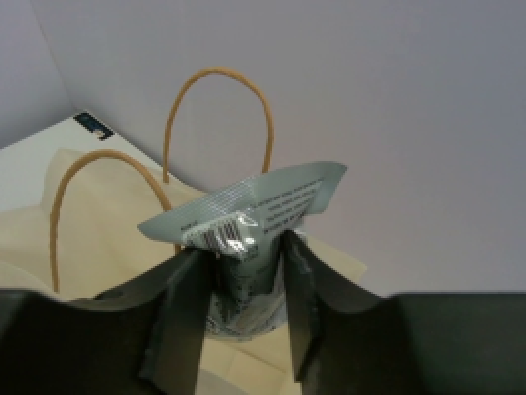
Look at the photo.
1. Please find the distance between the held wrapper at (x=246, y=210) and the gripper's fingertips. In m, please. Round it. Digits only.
0.04
